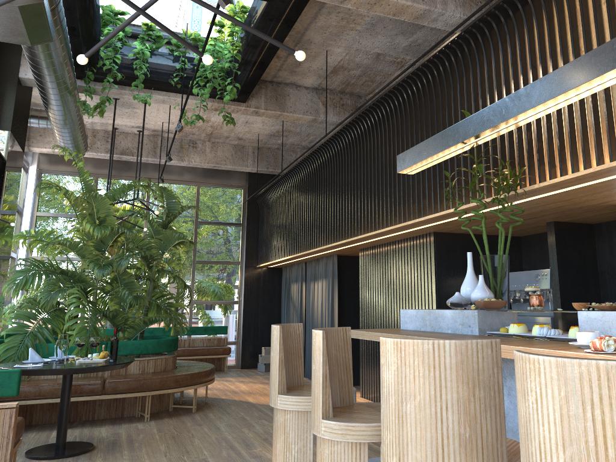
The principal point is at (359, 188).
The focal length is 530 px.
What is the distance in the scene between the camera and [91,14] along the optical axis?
5.25 meters

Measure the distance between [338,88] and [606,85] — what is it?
5.71m

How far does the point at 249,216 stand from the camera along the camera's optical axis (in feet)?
37.2

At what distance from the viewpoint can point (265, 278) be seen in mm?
11227

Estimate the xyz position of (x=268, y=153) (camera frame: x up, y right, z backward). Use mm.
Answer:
(720, -1882, -11116)

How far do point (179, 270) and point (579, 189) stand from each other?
886 cm

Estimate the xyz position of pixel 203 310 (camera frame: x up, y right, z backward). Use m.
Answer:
(-2.47, -3.14, -10.82)

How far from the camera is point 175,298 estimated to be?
7683mm

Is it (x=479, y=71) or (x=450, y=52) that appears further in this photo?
(x=450, y=52)

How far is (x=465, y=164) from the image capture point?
15.2 ft

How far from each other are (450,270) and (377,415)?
3.50m

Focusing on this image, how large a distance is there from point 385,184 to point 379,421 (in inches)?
147

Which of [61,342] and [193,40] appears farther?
[193,40]

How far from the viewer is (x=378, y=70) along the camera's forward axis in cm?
749

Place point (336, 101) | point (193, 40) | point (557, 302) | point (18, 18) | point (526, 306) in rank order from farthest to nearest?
point (336, 101) → point (193, 40) → point (526, 306) → point (557, 302) → point (18, 18)

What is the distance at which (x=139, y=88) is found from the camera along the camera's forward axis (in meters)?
7.02

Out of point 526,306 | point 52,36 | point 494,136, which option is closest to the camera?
point 494,136

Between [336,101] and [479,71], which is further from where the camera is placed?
[336,101]

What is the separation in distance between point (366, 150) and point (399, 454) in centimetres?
492

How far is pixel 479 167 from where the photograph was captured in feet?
12.2

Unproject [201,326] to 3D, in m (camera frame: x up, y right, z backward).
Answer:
(-2.78, -3.16, -10.75)

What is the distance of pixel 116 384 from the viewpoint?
572 cm

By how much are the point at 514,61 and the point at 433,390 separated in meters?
3.02
